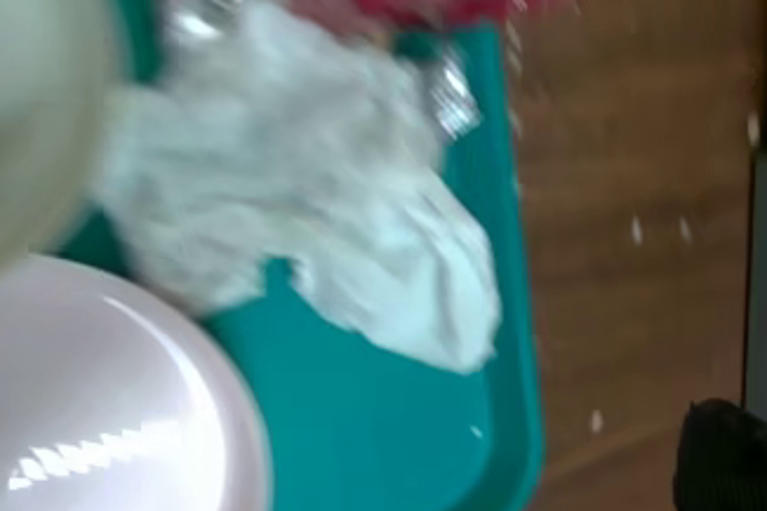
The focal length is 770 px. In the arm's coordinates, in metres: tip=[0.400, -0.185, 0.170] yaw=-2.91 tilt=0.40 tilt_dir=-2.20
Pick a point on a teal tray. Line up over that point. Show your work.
Teal tray: pixel (405, 439)
Where the gripper would land: (180, 173)
Gap right in the image ≈ 0.089 m
Gap up in the image ≈ -0.120 m
Image right, in the arm's axes = (cos(yaw), sin(yaw)) = (cos(-2.91), sin(-2.91)) = (-0.973, -0.230)
Image up, in the arm's axes = (-sin(yaw), cos(yaw)) = (0.230, -0.973)
Move = gap right · image right + gap up · image up = 0.089 · (-0.973, -0.230) + (-0.120) · (0.230, -0.973) = (-0.114, 0.096) m
New position = tip + move = (0.400, -0.185) + (-0.114, 0.096) = (0.286, -0.089) m
Length of the move = √((-0.114)² + 0.096²) = 0.149 m
Lined up before the move (within 0.02 m)? 0.149 ≥ 0.02, so no
